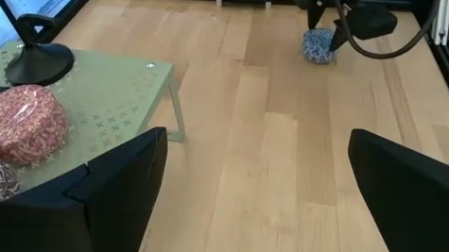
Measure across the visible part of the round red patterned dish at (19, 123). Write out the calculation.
Actual size ~ 6.4 cm
Edges: (0, 94), (39, 159)
Apparent size = sqrt((39 - 0)**2 + (159 - 94)**2) = 76 px
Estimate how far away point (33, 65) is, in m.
0.318
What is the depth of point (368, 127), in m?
0.436
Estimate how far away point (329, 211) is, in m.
0.354
